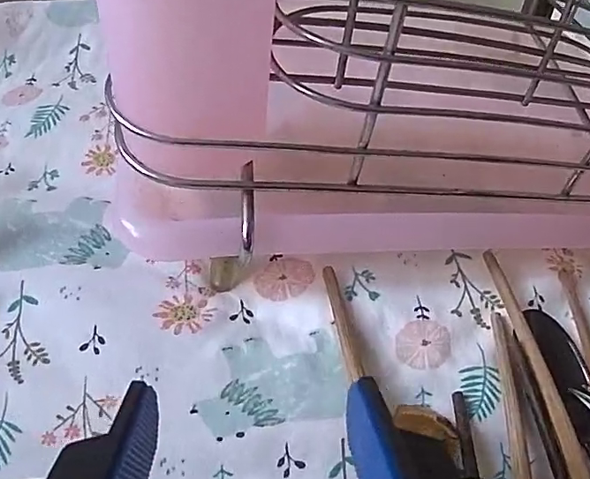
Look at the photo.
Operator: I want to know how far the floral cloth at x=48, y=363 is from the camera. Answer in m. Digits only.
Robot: 0.180
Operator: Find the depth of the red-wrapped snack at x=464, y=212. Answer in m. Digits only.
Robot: no red-wrapped snack visible
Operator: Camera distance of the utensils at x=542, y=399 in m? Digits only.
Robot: 0.179
